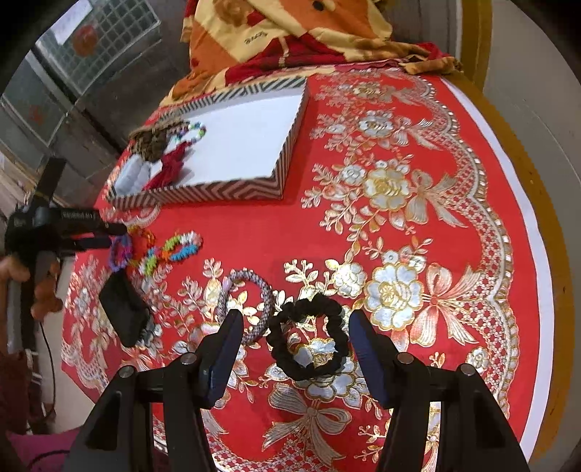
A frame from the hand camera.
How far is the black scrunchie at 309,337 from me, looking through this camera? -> The image puts the black scrunchie at 309,337 at a depth of 16.9 centimeters.
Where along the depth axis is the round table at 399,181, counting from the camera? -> Measured from the camera, the round table at 399,181 is 20.1 centimeters away.
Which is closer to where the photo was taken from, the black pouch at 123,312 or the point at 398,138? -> In the comparison between the black pouch at 123,312 and the point at 398,138, the closer to the camera is the black pouch at 123,312.
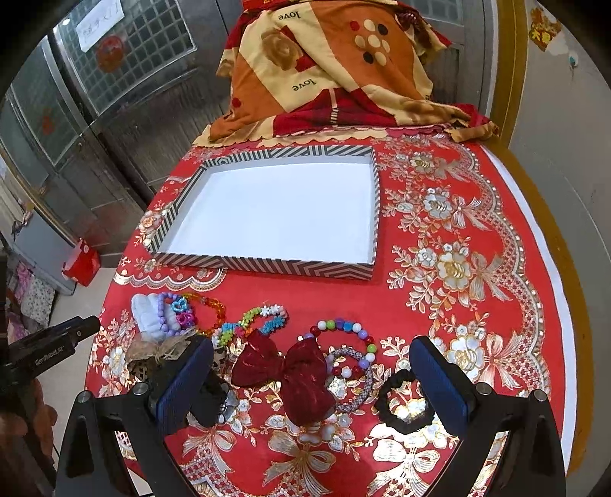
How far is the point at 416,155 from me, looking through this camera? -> The image puts the point at 416,155 at a depth of 36.4 centimeters.
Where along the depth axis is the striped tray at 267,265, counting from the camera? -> Measured from the camera, the striped tray at 267,265 is 26.3 centimeters away.
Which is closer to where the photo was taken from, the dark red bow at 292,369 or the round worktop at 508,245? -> In the comparison between the dark red bow at 292,369 and the round worktop at 508,245, the closer to the camera is the dark red bow.
